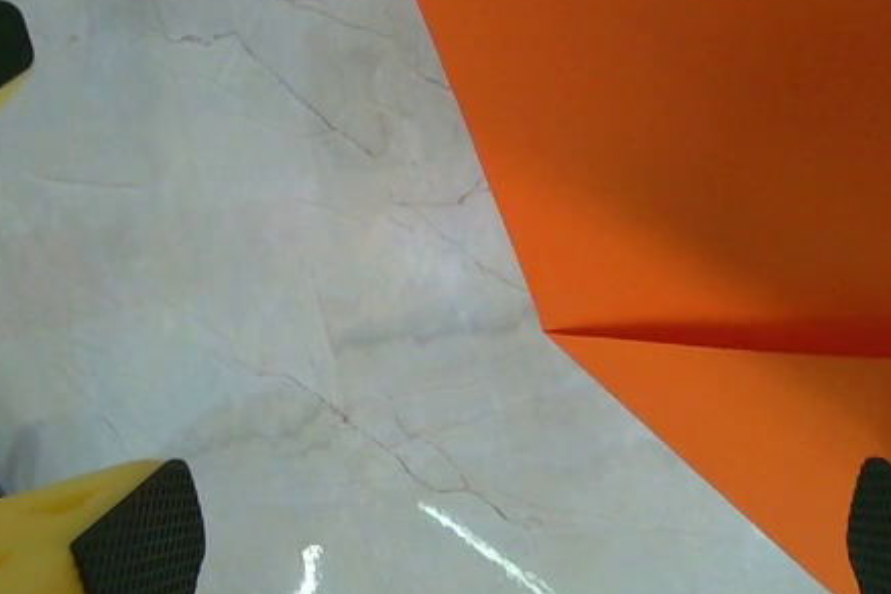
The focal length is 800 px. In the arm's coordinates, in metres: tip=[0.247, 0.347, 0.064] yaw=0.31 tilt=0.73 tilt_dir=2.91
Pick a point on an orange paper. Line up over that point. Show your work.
Orange paper: at (792, 84)
Where the gripper would land: (701, 389)
Gap right in the picture ≈ 0.017 m
Gap up in the picture ≈ 0.048 m
Picture right, in the arm's axes = (cos(yaw), sin(yaw)) = (cos(0.31), sin(0.31)) = (0.952, 0.305)
Picture up, in the arm's axes = (-sin(yaw), cos(yaw)) = (-0.305, 0.952)
Move = gap right × picture right + gap up × picture up = 0.017 × (0.952, 0.305) + 0.048 × (-0.305, 0.952) = (0.002, 0.051) m
Target = tip + move = (0.247, 0.347) + (0.002, 0.051) = (0.249, 0.398) m
Distance to move = √(0.002² + 0.051²) = 0.051 m
Lined up before the move (within 0.02 m)? 0.051 ≥ 0.02, so no
